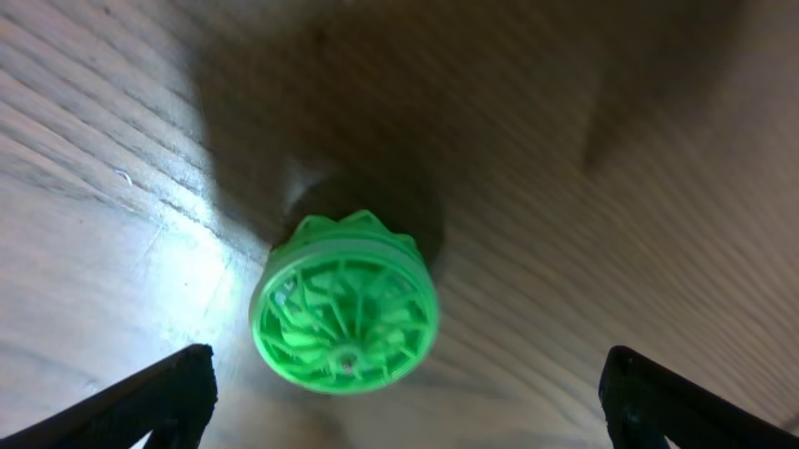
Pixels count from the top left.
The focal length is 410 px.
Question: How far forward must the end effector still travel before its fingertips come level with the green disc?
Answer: 1.5 centimetres

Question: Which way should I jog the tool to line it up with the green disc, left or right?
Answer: left

